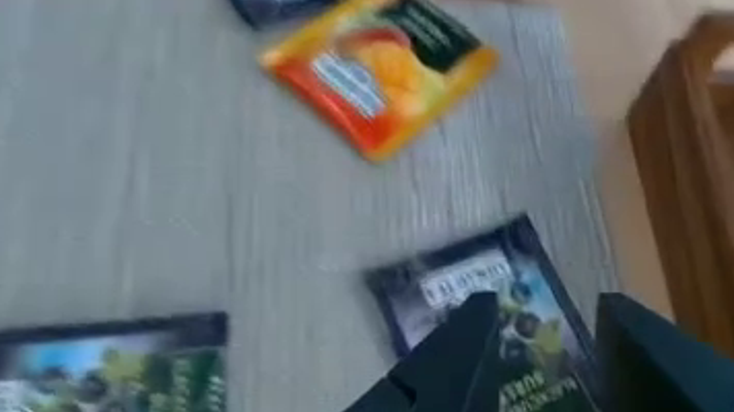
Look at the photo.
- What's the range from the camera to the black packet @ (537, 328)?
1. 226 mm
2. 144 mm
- 1. 226 mm
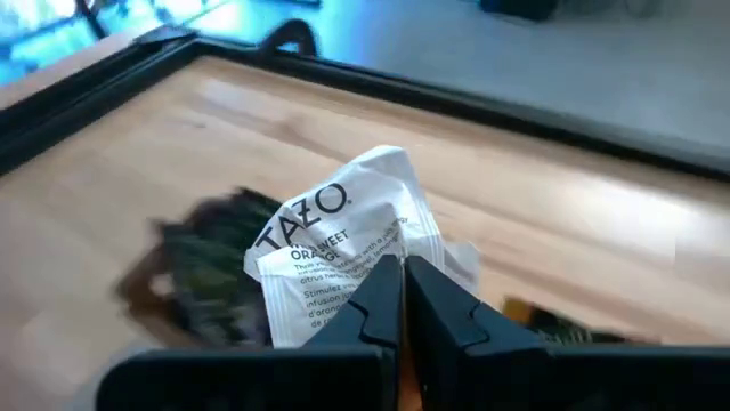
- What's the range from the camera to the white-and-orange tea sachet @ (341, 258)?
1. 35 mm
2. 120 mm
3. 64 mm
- 2. 120 mm
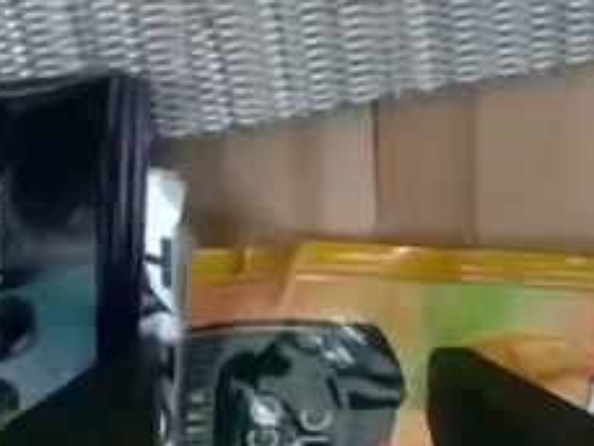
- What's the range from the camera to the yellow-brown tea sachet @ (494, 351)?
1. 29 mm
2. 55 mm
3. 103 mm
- 3. 103 mm
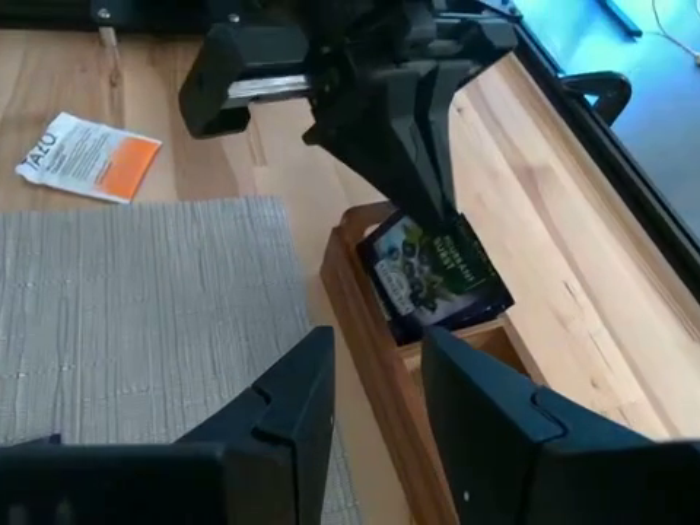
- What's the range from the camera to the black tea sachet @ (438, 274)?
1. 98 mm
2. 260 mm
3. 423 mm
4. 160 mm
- 2. 260 mm
